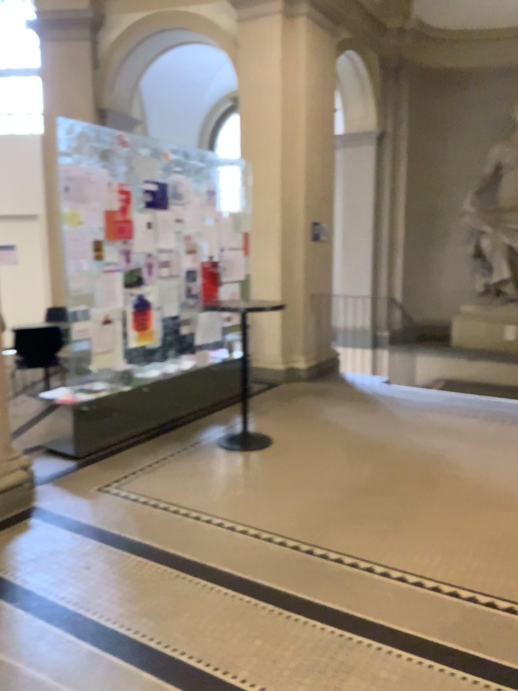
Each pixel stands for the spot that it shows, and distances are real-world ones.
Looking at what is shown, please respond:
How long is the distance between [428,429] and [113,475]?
8.45ft

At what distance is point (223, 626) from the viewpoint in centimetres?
238

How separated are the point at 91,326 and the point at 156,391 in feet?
3.08

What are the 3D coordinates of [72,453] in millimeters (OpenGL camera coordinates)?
(-1360, -798, -4223)

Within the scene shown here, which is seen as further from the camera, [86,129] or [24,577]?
[86,129]

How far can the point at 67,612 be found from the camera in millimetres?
2465

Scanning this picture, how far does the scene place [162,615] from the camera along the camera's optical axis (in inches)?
96.3

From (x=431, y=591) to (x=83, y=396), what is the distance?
9.09 feet

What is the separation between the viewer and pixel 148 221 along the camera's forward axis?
4.69 meters

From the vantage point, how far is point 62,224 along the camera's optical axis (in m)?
4.01

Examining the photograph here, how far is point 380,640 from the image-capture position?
2287mm

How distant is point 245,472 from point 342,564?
1.30 metres

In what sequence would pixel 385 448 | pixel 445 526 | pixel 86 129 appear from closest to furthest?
pixel 445 526 → pixel 86 129 → pixel 385 448

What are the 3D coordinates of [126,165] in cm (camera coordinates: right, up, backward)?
(-101, 136, -442)

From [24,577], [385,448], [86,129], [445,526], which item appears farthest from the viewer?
[385,448]

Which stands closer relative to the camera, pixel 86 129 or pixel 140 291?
pixel 86 129

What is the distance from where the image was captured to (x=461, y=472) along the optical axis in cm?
395

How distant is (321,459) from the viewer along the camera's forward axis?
427 cm

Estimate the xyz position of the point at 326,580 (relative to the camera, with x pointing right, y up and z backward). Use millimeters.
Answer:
(308, -1100, -2703)

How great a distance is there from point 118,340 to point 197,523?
6.01ft

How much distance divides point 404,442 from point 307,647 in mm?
2526

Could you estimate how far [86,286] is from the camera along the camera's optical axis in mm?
4191

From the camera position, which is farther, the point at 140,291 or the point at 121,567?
the point at 140,291
